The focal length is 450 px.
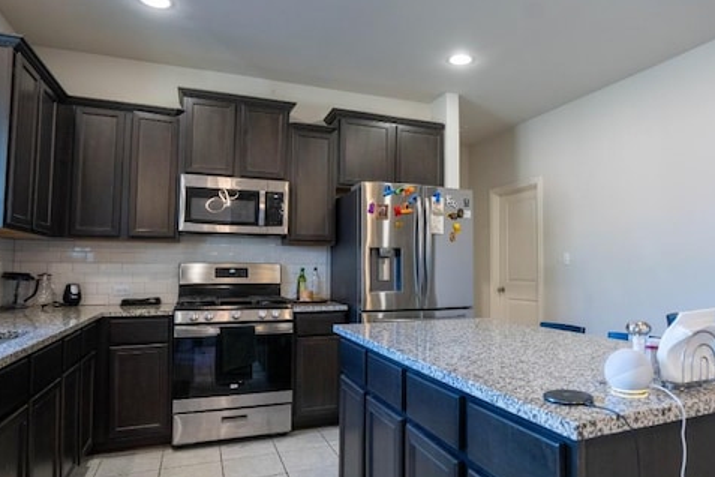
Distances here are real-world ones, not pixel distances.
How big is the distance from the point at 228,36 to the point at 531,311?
3841mm

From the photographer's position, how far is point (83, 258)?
3477 millimetres

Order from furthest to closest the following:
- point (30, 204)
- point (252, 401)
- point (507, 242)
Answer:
point (507, 242) > point (252, 401) > point (30, 204)

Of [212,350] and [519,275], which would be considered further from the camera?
[519,275]

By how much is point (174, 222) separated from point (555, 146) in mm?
3620

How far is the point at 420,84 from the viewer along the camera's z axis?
4.07m

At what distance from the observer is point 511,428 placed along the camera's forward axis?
101 centimetres

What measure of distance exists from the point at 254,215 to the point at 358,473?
2.16 metres

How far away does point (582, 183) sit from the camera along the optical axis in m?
4.19

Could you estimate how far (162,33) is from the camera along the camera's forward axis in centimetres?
330

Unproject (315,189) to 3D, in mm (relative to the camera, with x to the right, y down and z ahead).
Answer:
(-343, -394, 3785)

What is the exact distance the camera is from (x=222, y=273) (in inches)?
147

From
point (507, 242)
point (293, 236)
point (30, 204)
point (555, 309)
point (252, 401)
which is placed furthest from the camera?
point (507, 242)

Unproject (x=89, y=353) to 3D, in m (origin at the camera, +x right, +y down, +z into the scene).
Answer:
(-1.59, 0.69, 2.70)

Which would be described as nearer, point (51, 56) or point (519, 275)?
point (51, 56)

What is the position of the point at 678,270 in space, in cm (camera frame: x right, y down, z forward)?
(239, 24, 328)

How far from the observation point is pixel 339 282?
149 inches

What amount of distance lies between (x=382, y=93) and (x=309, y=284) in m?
1.90

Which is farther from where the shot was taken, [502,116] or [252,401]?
[502,116]

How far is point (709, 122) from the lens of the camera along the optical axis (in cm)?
314

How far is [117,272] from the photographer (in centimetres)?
354

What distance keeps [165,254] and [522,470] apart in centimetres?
331

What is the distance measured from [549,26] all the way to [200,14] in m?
2.29
